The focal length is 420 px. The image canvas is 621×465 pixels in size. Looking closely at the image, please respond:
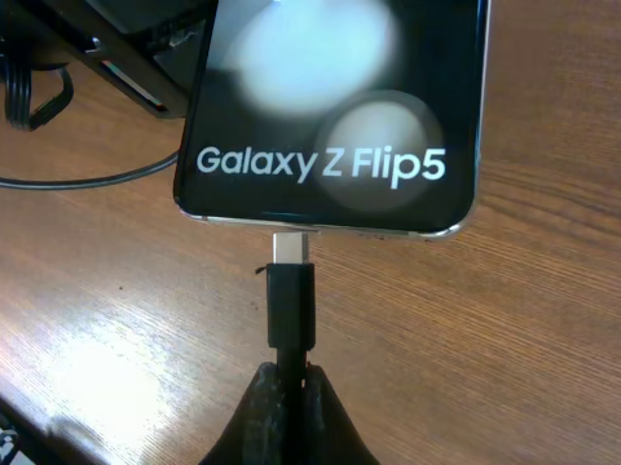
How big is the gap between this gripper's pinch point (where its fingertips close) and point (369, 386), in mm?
218

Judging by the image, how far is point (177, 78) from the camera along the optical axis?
14.0 centimetres

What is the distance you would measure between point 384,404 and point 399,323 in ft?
0.184

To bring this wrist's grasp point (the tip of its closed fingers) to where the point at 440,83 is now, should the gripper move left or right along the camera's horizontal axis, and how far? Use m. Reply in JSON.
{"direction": "right", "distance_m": 0.031}

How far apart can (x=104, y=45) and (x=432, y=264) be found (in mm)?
241

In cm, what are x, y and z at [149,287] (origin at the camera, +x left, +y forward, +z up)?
(14.7, 37.9, -5.0)

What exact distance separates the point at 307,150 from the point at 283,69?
0.023m

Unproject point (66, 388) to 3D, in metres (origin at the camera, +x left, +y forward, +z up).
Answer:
(0.232, 0.390, -0.148)

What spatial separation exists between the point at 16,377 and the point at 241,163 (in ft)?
1.498

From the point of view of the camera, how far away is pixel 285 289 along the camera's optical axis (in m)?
0.093

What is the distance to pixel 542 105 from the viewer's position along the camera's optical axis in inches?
11.55

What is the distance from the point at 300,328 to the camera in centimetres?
9.2

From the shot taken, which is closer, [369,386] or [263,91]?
[263,91]

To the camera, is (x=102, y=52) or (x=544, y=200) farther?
(x=544, y=200)

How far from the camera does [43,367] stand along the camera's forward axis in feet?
1.330

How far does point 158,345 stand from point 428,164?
33.7cm

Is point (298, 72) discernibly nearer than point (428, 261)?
Yes

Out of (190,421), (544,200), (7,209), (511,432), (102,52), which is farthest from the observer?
(7,209)

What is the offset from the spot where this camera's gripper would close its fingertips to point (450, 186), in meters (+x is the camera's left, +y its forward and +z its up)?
(-0.031, -0.010, 0.044)

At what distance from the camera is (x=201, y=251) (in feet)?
1.206

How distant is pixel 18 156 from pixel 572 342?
57.9 centimetres

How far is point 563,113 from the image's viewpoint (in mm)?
288

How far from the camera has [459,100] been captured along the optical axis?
3.49 inches

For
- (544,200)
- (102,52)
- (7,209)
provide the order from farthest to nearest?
(7,209), (544,200), (102,52)

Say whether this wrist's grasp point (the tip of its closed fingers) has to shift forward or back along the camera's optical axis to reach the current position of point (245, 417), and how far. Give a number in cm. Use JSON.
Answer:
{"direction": "back", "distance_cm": 2.8}

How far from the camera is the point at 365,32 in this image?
0.097 m

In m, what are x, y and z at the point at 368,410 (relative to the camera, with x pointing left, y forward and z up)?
(-0.040, 0.292, -0.123)
